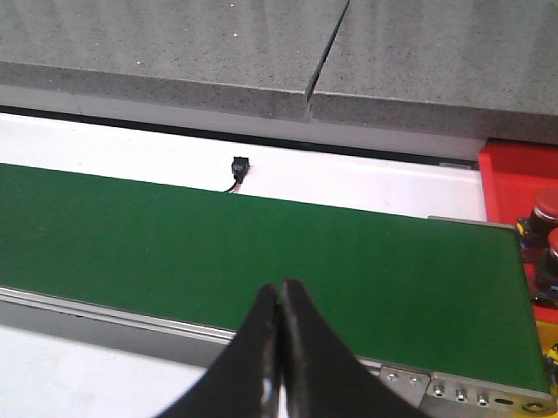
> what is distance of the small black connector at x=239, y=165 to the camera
around 55.8 centimeters
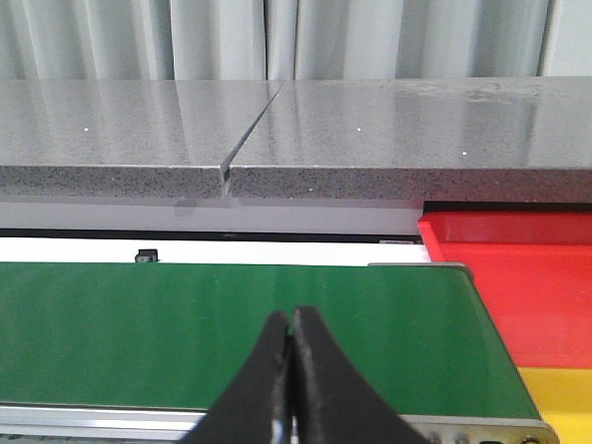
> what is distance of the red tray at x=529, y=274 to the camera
around 50.0 centimeters
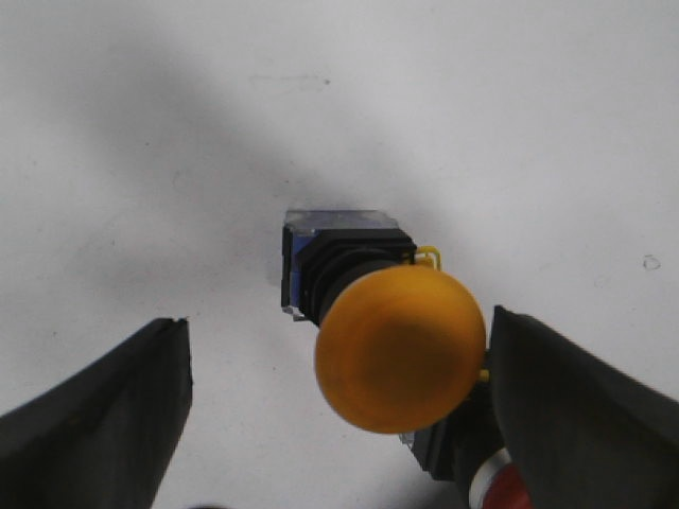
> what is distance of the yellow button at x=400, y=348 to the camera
around 10.8 centimeters
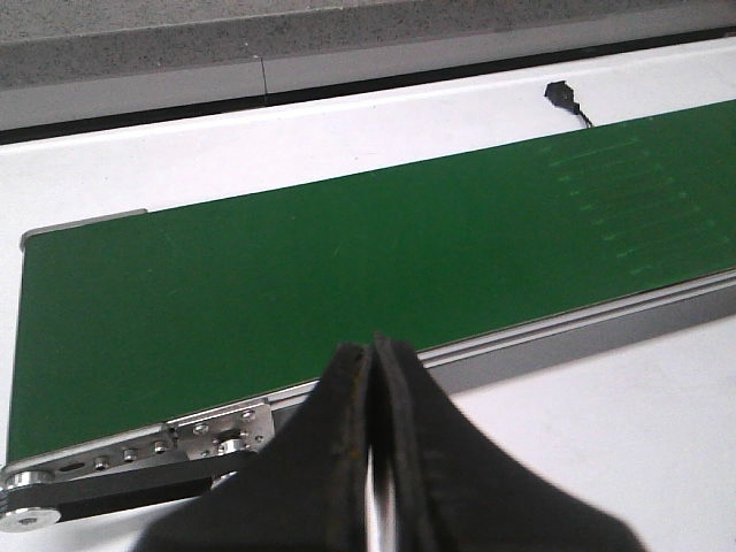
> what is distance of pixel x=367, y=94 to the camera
around 57.7 centimeters
